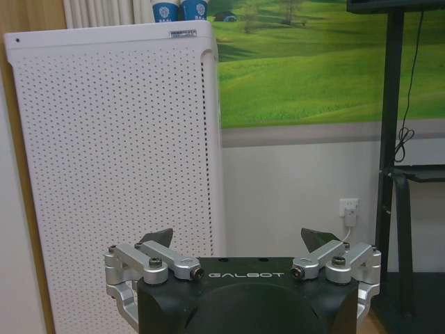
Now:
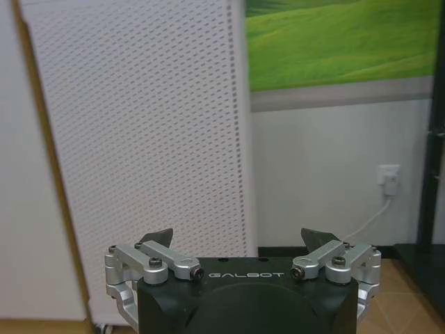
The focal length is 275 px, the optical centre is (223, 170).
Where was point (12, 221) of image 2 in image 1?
out of view
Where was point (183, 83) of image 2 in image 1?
[158, 121]
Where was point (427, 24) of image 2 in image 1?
[375, 78]
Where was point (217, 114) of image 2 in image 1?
[189, 150]
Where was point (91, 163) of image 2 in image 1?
[64, 192]
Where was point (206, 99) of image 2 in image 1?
[179, 136]
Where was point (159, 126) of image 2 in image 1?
[134, 160]
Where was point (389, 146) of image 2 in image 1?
[348, 182]
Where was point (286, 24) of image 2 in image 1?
[256, 69]
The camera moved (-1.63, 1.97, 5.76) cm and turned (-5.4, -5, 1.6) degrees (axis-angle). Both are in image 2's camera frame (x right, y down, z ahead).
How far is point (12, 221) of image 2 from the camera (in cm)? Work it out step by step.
Same point in image 1: out of view, so can't triangulate
Estimated depth ≈ 85.4 cm
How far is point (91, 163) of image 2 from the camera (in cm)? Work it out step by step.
Same point in image 1: (64, 192)
Lens distortion: small
Corrected for the turn = (64, 192) rotated by (5.4, 5, -1.6) degrees = (95, 170)
Parallax in y = 170 - 163 = 7 px, too small to triangulate
Estimated depth ≈ 77.8 cm
